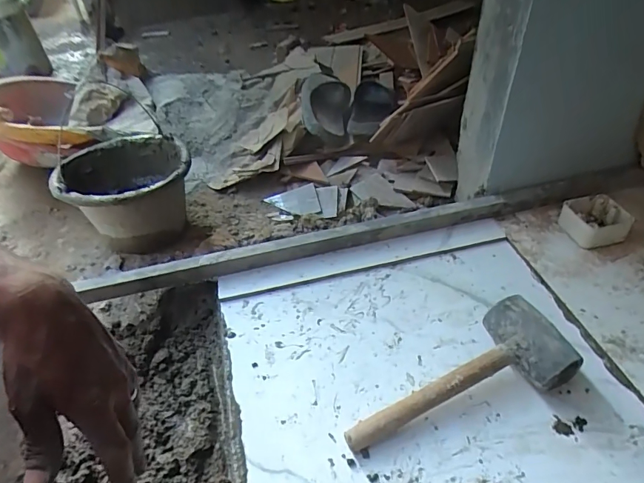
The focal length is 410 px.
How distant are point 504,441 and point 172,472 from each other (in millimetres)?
406

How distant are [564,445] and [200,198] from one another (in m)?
0.83

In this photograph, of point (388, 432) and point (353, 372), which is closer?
point (388, 432)

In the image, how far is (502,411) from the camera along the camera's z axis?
1.681ft

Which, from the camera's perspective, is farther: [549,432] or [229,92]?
[229,92]

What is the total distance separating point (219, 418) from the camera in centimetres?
56.2

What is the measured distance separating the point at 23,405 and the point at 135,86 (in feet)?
4.26

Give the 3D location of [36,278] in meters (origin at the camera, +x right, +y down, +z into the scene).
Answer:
(-0.200, 0.026, 0.290)

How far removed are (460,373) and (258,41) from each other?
1553 mm

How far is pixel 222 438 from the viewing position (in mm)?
545

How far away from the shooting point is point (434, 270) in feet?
2.27

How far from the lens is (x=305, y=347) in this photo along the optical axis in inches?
23.63

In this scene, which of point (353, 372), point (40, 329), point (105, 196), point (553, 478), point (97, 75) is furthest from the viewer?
point (97, 75)

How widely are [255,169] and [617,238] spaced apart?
2.350 feet

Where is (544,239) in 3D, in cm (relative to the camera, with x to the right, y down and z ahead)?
(38.6, -0.3, 71.9)

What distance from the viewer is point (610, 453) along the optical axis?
1.540ft

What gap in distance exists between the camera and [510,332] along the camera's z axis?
0.52 metres

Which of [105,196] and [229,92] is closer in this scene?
[105,196]

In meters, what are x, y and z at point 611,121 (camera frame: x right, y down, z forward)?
(0.520, -0.215, 0.745)

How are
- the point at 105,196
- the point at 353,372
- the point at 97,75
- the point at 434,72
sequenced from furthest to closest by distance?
1. the point at 97,75
2. the point at 434,72
3. the point at 105,196
4. the point at 353,372

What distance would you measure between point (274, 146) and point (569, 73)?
0.60 meters

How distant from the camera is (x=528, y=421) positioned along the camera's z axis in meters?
0.50

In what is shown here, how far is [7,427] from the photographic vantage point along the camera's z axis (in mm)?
593
